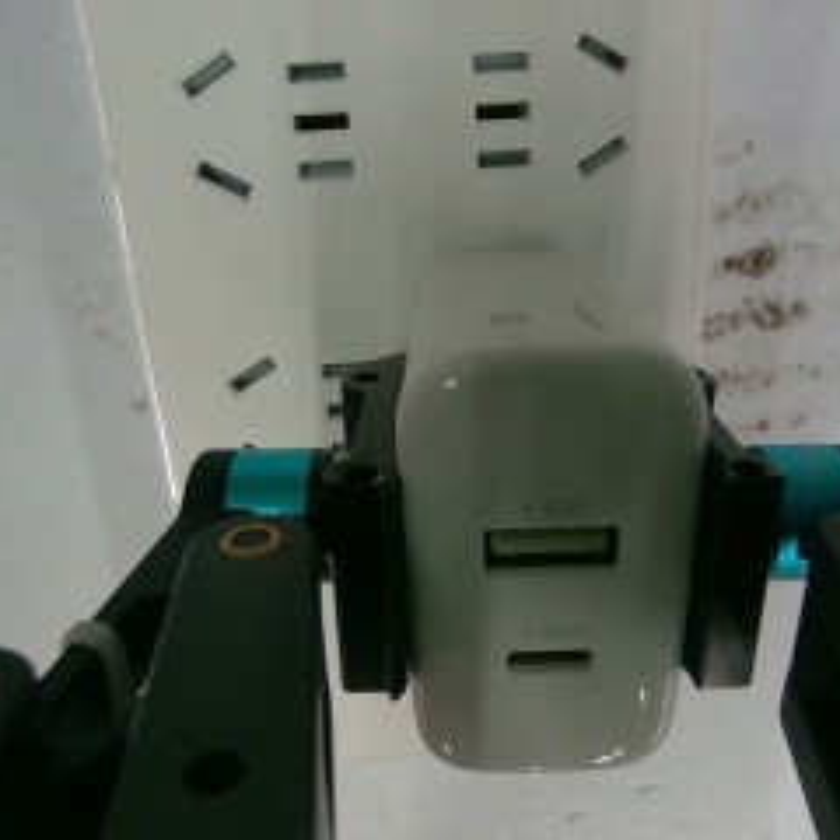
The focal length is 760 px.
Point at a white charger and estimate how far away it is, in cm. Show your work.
Pixel: (554, 404)
Edges: (407, 511), (694, 511)
Span in the image = 694 − 407 = 287 px
Real span ≈ 3.1 cm
Distance = focal length × real span / span in the image = 760 × 3.1 / 287 = 8.2 cm
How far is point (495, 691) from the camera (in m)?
0.09
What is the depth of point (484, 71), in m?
0.10
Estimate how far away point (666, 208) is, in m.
0.11
